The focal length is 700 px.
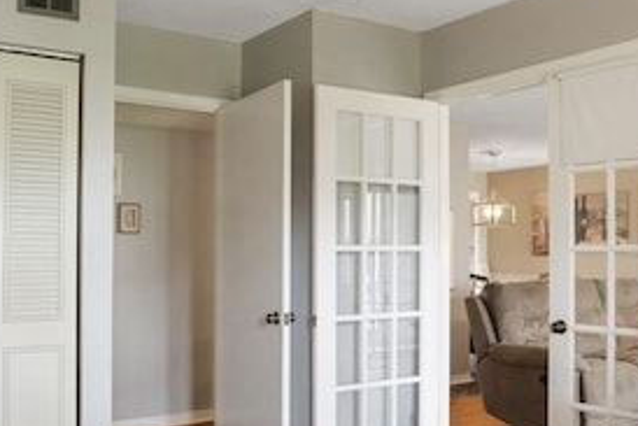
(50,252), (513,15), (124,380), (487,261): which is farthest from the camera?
(487,261)

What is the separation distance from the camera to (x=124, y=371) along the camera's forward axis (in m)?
4.83

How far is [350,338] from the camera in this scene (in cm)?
356

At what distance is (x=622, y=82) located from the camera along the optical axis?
2975 mm

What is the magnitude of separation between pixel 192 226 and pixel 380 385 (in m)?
2.16

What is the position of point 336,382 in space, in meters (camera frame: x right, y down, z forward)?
(0.09, 0.86, 3.48)

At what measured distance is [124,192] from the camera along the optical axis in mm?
4907

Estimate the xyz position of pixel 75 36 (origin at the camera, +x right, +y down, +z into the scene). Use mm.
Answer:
(-1020, -735, 2944)

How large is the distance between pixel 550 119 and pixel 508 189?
662cm

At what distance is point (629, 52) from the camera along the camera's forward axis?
294 centimetres

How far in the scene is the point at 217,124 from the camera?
403cm

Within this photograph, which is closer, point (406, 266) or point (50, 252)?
point (50, 252)

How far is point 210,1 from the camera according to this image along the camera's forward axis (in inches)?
137

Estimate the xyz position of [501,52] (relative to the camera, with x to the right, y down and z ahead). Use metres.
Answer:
(0.89, -0.78, 3.50)

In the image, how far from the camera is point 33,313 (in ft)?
9.23

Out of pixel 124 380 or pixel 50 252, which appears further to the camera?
pixel 124 380

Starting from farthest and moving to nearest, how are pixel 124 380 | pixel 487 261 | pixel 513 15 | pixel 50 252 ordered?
1. pixel 487 261
2. pixel 124 380
3. pixel 513 15
4. pixel 50 252

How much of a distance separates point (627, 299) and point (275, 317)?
157 cm

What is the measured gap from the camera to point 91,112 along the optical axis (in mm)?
2955

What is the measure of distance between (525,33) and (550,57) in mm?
204

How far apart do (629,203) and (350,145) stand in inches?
53.1

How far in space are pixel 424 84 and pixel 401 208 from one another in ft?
2.37
